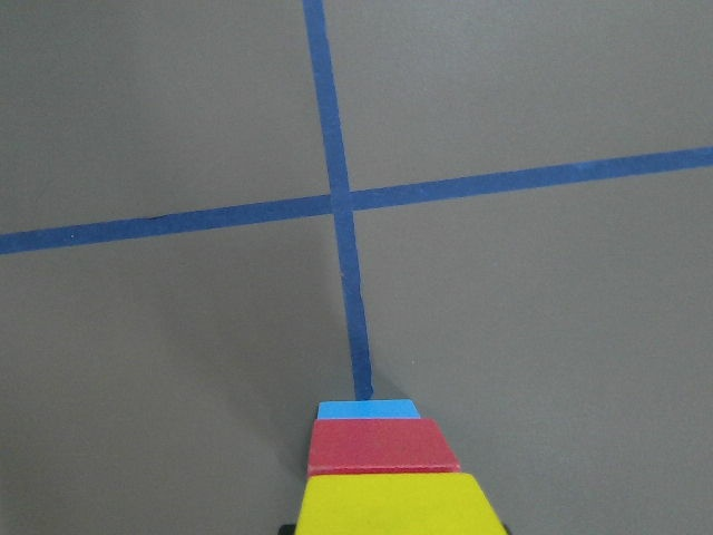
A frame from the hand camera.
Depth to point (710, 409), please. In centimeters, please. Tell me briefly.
It's 26.9 centimetres away.
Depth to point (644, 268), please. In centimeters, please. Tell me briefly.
It's 26.6 centimetres away.
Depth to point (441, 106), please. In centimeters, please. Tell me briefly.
It's 26.1 centimetres away.
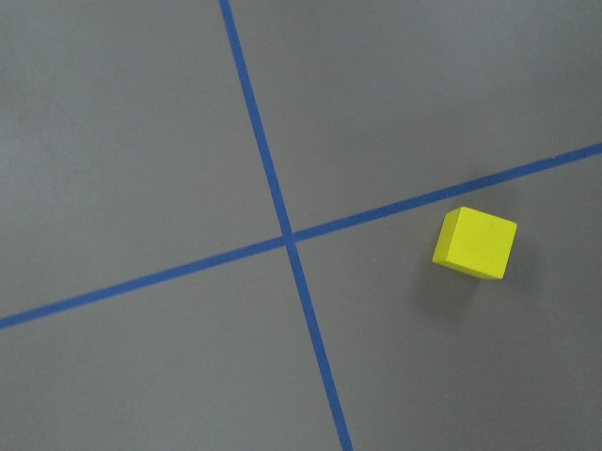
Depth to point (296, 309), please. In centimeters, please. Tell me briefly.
It's 42.7 centimetres away.
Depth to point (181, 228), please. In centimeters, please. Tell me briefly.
It's 43.9 centimetres away.
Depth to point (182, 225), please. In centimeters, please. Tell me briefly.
It's 43.9 centimetres away.
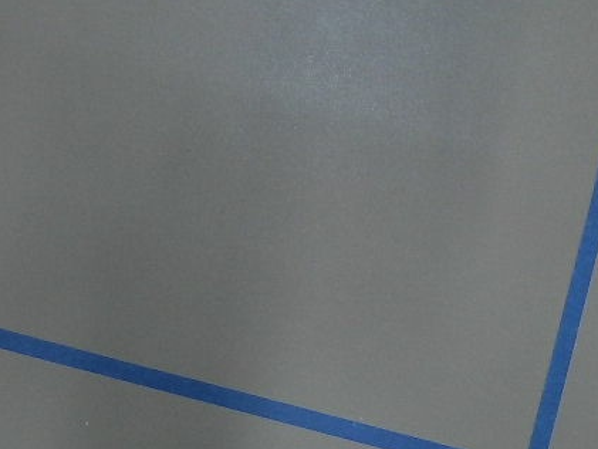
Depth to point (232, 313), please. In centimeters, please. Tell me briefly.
It's 33.9 centimetres away.
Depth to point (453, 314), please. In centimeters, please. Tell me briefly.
It's 34.5 centimetres away.
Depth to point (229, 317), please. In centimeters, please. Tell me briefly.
It's 33.9 centimetres away.
